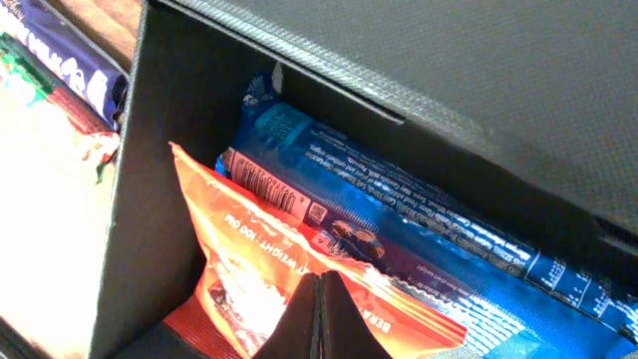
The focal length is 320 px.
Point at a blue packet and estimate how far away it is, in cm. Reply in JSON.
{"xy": [92, 76], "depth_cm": 19.0}
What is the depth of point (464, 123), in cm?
6.3
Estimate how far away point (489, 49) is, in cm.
6.4
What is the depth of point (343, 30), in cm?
7.1
